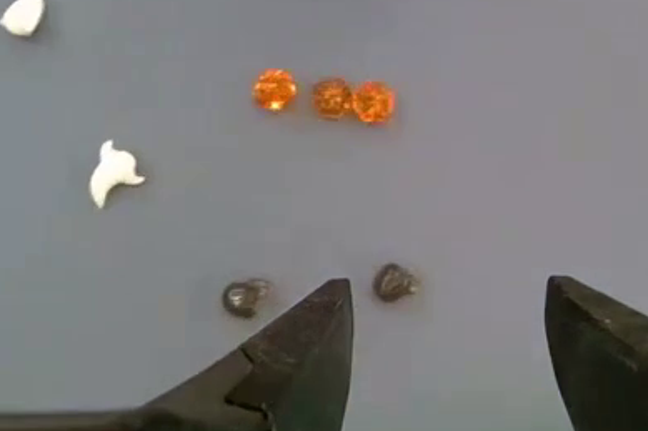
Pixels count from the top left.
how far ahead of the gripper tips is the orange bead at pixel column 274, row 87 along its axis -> Around 21.4 cm.
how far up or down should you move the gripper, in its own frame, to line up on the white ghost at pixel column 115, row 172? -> 2.1 cm down.
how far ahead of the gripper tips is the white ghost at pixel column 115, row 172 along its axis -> Around 18.1 cm.
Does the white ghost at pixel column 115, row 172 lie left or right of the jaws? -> Left.
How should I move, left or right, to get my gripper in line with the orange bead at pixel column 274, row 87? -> Left.
